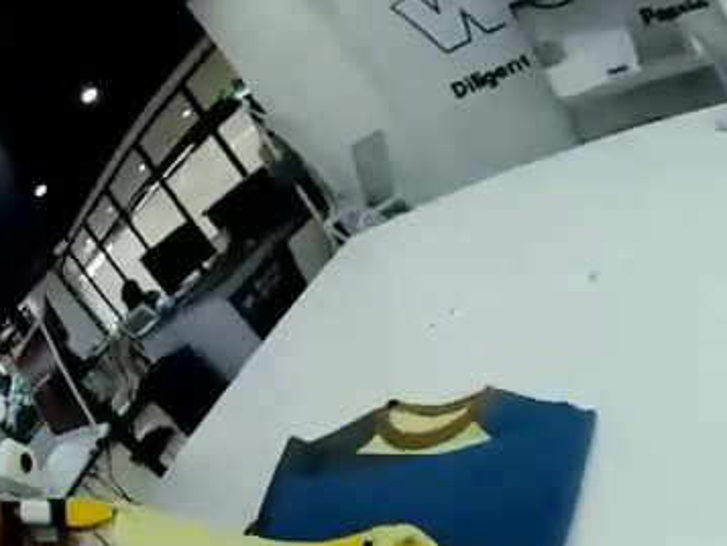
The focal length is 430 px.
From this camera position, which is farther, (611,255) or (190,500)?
(190,500)

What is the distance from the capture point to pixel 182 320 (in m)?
2.452

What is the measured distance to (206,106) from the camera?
3644 millimetres

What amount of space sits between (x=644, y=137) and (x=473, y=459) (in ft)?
2.615

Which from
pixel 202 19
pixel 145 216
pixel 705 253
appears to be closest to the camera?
pixel 705 253

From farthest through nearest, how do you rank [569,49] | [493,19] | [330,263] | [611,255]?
[493,19] → [569,49] → [330,263] → [611,255]

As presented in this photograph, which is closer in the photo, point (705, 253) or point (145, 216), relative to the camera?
point (705, 253)

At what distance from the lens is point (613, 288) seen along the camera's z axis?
1.417ft

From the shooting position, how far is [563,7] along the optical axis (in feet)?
6.273

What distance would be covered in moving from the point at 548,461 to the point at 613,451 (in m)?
0.053

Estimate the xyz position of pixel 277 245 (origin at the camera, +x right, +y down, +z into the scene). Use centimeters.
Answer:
(-51.8, -17.5, 260.5)

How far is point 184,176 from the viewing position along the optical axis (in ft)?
13.657

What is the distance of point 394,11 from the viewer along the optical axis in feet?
7.549

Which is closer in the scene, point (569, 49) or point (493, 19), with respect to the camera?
point (569, 49)

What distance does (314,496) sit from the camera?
402 mm

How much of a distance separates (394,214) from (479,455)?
6.787ft

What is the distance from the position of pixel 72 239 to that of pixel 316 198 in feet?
15.549

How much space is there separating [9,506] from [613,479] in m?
0.522

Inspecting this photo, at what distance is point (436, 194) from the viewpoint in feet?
9.262

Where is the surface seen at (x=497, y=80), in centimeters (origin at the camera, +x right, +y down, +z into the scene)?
(78.4, -117.6, 231.7)

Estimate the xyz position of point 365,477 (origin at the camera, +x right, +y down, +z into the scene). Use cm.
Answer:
(0.2, 20.1, 39.2)

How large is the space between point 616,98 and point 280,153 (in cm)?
201.3

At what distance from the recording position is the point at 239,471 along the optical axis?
54.9 centimetres
